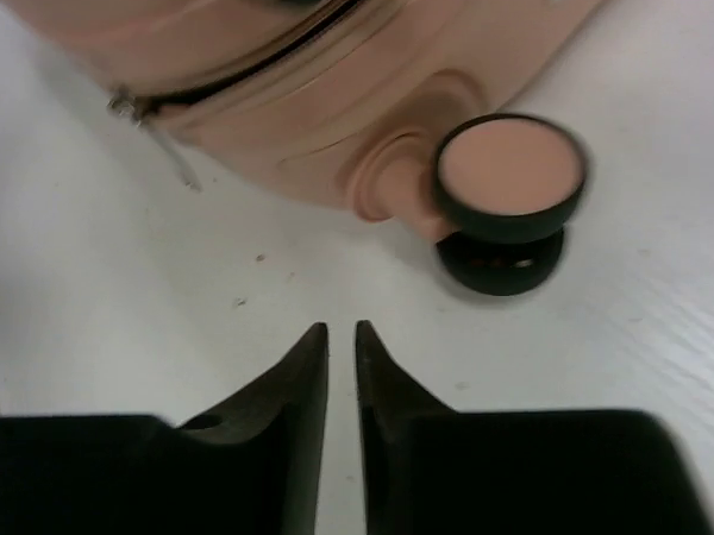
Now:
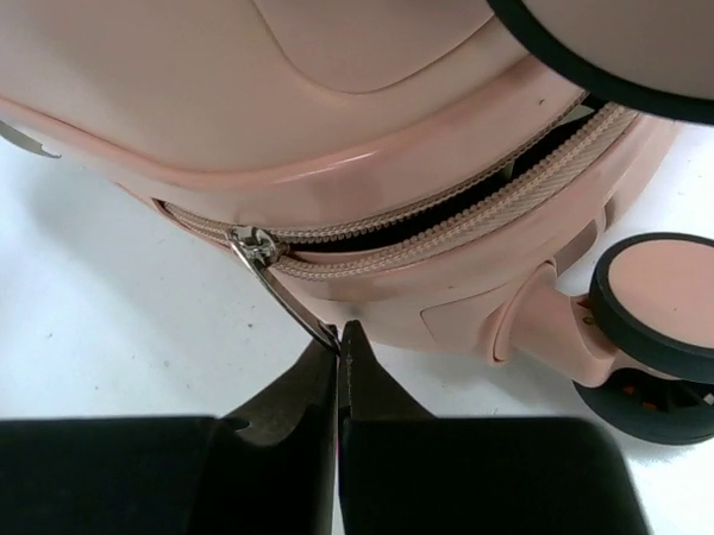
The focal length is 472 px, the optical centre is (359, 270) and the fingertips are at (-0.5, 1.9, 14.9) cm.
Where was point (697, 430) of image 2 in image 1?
[525, 282]
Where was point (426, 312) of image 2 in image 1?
[282, 163]
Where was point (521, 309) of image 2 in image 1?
[380, 174]
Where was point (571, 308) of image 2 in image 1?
[421, 177]
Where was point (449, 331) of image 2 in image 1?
[313, 186]
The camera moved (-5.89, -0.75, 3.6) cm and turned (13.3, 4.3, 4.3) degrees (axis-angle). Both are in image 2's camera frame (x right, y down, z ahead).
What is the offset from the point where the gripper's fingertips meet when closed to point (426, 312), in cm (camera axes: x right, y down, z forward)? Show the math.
Same point in image 1: (282, 163)
Lens distortion: small
Without the rotation = (282, 163) rotated by (-13.3, -4.3, -4.3) degrees = (244, 281)
Disparity in x = 244 - 426 = -182 px
Pixels from centre = 244 - 359 = -115 px
Depth = (focal length × move right - pixels from centre × move ahead) / disparity = (472 × (-5.89) - (-115) × 3.6) / (-182) = (-2780.08 - (-414)) / (-182) = -2366.08 / (-182) = 13.0 cm
Right of the camera = (x - centre x) × depth / focal length = (426 - 359) × 13.0 / 472 = 1.8 cm
Down from the camera = (y - centre y) × depth / focal length = (312 - 270) × 13.0 / 472 = 1.2 cm
From the fingertips = (right, down, depth) - fingertips = (1.8, 1.2, 13.0) - (-0.5, 1.9, 14.9) = (2.3, -0.7, -1.9) cm
Between the fingers? no
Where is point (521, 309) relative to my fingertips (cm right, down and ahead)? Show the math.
Same point in image 1: (380, 174)
Lens distortion: small
Without the rotation = (380, 174) rotated by (-13.3, -4.3, -4.3) degrees = (341, 285)
Disparity in x = 341 - 521 = -180 px
Pixels from centre = 341 - 359 = -18 px
Depth = (focal length × move right - pixels from centre × move ahead) / disparity = (472 × (-5.89) - (-18) × 3.6) / (-180) = (-2780.08 - (-64.8)) / (-180) = -2715.28 / (-180) = 15.1 cm
Right of the camera = (x - centre x) × depth / focal length = (521 - 359) × 15.1 / 472 = 5.2 cm
Down from the camera = (y - centre y) × depth / focal length = (309 - 270) × 15.1 / 472 = 1.2 cm
From the fingertips = (right, down, depth) - fingertips = (5.2, 1.2, 15.1) - (-0.5, 1.9, 14.9) = (5.7, -0.7, 0.2) cm
Between the fingers? no
